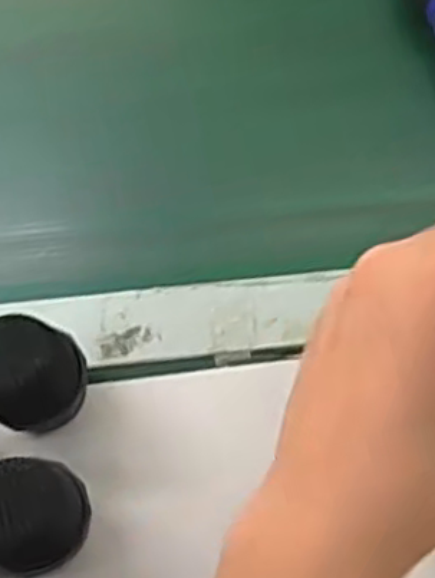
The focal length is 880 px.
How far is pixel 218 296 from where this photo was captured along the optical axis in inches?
17.57

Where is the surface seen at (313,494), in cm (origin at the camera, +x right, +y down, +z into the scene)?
(2.6, 5.5, 23.3)

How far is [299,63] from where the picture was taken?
2.805ft

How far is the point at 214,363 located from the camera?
428 mm

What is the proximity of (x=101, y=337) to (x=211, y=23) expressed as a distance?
0.46 metres

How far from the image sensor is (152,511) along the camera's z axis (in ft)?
1.31

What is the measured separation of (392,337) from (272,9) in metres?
0.65

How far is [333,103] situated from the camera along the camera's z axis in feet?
2.86

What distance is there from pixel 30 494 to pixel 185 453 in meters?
0.08

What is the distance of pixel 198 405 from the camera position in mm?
411

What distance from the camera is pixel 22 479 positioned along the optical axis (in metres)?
0.36

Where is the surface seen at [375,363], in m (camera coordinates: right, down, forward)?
(0.042, 0.020, 0.232)

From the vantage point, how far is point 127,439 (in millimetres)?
414

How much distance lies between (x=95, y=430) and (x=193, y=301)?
8.1 cm

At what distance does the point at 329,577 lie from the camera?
0.740ft

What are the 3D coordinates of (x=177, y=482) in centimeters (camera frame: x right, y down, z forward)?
(-1.8, 8.9, 40.2)

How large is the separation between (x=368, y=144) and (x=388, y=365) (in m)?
0.69
